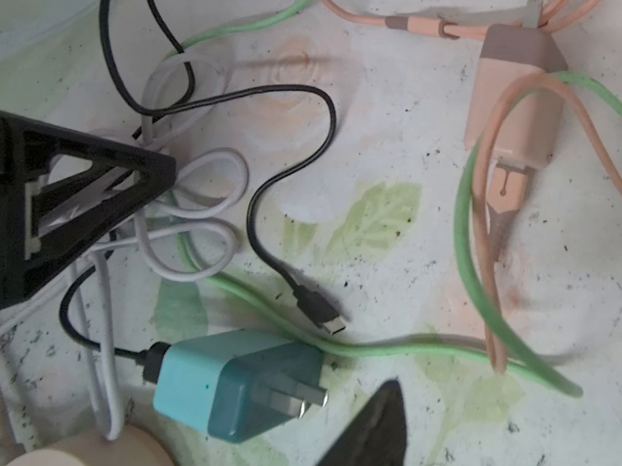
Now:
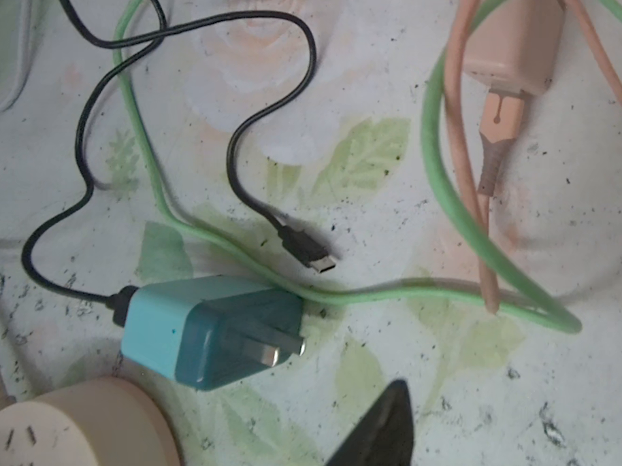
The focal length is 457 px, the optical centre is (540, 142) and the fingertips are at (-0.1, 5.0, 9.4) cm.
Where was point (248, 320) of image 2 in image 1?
[275, 374]
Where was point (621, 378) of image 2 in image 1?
[612, 433]
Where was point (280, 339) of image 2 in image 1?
[303, 391]
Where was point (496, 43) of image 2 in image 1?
[506, 133]
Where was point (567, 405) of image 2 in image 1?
[562, 458]
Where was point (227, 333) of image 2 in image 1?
[258, 387]
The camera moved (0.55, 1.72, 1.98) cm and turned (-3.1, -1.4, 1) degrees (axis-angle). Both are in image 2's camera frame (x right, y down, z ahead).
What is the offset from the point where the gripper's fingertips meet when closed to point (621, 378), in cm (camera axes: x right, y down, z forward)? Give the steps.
Same point in image 1: (612, 433)
Lens distortion: small, but non-square pixels can throw off triangulation
Depth ≈ 15.9 cm
Right of the camera ≈ 2.8 cm
Down from the camera ≈ 7.6 cm
From the fingertips = (right, down, depth) - fingertips = (2.8, 7.6, 15.9) - (-0.1, 5.0, 9.4) = (2.9, 2.6, 6.5) cm
Would closing now pinch that exact spot? no
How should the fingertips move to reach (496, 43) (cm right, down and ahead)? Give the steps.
Same point in image 1: (506, 133)
Lens distortion: small, but non-square pixels can throw off triangulation
Depth ≈ 14.3 cm
Right of the camera ≈ -1.4 cm
Down from the camera ≈ -2.9 cm
From the fingertips = (right, down, depth) - fingertips = (-1.4, -2.9, 14.3) - (-0.1, 5.0, 9.4) = (-1.3, -7.9, 4.9) cm
Would closing now pinch that exact spot? no
